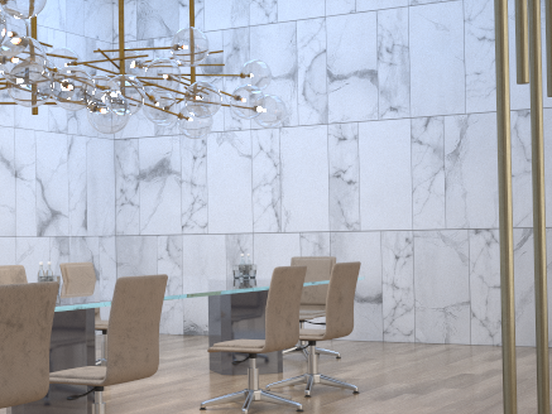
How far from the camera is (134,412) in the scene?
7.67 metres

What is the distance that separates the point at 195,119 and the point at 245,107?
46 centimetres

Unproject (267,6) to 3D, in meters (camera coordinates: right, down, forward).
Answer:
(-0.11, -2.39, 13.45)

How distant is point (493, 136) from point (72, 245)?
5.12 meters

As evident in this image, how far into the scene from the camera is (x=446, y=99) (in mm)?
12449

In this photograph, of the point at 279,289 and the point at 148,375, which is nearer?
the point at 148,375

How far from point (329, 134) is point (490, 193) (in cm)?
201

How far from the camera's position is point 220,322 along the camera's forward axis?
9.78 m

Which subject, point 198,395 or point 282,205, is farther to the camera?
point 282,205

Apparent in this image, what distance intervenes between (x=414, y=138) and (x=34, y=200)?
441cm

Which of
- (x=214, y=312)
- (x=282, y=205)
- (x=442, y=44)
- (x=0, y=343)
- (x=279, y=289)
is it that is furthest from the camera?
(x=282, y=205)

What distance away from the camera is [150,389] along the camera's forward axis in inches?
348

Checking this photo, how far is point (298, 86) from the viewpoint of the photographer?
13.2 meters

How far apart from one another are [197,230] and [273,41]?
2.49m

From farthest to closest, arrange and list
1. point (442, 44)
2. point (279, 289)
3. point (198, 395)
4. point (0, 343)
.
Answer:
point (442, 44) → point (198, 395) → point (279, 289) → point (0, 343)

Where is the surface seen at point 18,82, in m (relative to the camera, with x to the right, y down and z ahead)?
(-1.48, -0.72, 6.35)

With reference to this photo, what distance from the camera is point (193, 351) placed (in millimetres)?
11822

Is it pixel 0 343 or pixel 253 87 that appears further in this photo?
pixel 253 87

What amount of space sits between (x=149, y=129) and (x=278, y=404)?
6815 millimetres

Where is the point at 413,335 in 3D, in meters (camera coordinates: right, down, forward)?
(1.52, 1.42, 12.56)

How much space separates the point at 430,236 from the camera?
12500 mm

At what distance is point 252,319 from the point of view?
9.78 metres

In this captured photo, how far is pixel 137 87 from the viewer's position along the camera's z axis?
24.4 feet
